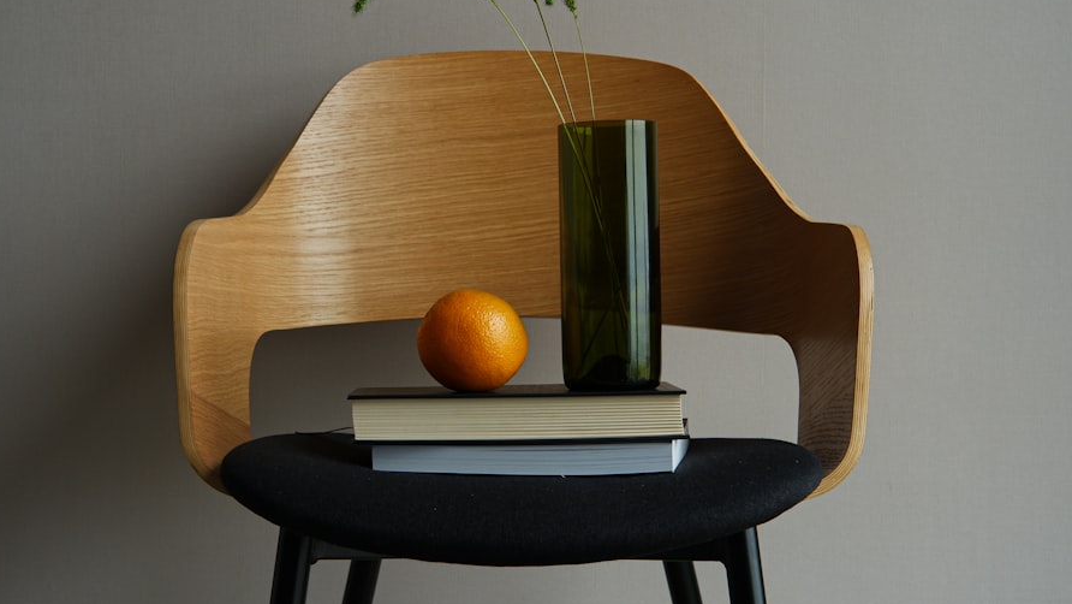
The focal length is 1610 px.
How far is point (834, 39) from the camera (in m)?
1.626
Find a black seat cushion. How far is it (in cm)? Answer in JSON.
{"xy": [514, 507], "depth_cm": 105.8}
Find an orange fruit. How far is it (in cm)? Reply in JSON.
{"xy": [471, 341], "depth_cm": 117.8}
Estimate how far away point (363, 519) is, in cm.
106.0
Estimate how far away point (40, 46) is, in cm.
164.0
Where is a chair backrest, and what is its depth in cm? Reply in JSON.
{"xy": [496, 230], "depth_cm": 146.5}
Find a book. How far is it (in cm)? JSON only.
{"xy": [514, 414], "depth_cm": 113.9}
